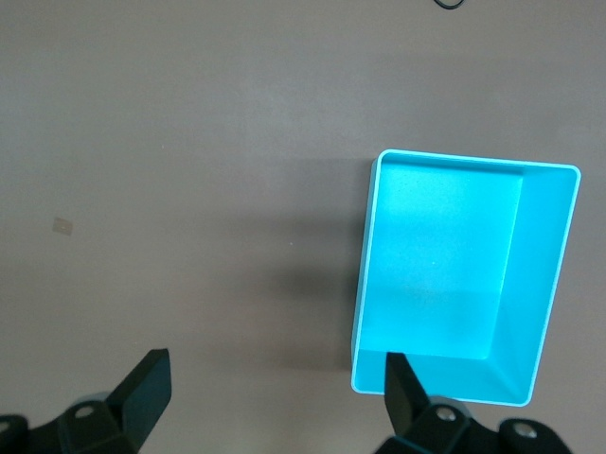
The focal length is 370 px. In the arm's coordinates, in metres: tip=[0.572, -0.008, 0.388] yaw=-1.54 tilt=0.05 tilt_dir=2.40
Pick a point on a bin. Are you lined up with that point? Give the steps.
Bin: pixel (365, 255)
Going straight down, the gripper lands at: (304, 229)
Error right in the image ≈ 0.079 m
Error up in the image ≈ -0.020 m
Image right, in the arm's axes = (cos(yaw), sin(yaw)) = (cos(-1.54), sin(-1.54)) = (0.031, -1.000)
Image up, in the arm's axes = (-sin(yaw), cos(yaw)) = (1.000, 0.031)
Move = error right × image right + error up × image up = 0.079 × (0.031, -1.000) + (-0.020) × (1.000, 0.031) = (-0.018, -0.080) m
New position = tip + move = (0.572, -0.008) + (-0.018, -0.080) = (0.554, -0.088) m
Length of the move = √((-0.018)² + (-0.080)²) = 0.082 m
Lined up (within 0.02 m)? 0.082 ≥ 0.02, so no
